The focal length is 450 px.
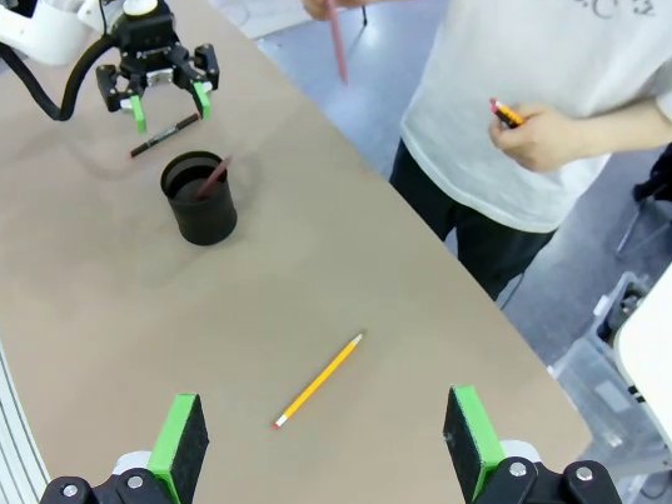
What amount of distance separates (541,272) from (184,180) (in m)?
1.55

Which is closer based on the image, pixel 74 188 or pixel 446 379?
pixel 446 379

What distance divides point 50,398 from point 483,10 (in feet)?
2.44

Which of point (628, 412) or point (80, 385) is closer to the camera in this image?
point (80, 385)

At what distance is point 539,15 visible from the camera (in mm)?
453

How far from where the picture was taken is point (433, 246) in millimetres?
612

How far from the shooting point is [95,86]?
742 millimetres

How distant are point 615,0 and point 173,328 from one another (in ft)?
2.12

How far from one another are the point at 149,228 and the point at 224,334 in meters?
0.20

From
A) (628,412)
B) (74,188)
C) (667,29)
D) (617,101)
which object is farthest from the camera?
(628,412)

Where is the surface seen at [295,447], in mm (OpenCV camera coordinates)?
(-44, 218, 476)

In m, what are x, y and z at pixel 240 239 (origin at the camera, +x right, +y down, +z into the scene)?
(-0.127, -0.017, 0.600)

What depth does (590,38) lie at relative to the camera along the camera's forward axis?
16.69 inches

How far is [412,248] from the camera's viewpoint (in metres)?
0.61

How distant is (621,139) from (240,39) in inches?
27.35

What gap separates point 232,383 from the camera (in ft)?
1.66

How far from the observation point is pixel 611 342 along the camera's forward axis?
141.8cm

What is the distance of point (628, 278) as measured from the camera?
1471mm

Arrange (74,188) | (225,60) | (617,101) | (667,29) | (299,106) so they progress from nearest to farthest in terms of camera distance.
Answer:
1. (667,29)
2. (617,101)
3. (74,188)
4. (299,106)
5. (225,60)

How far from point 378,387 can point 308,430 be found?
9.7 cm

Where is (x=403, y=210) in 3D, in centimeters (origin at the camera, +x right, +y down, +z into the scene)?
(9.6, -5.9, 63.8)

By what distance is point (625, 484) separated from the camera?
1.16m
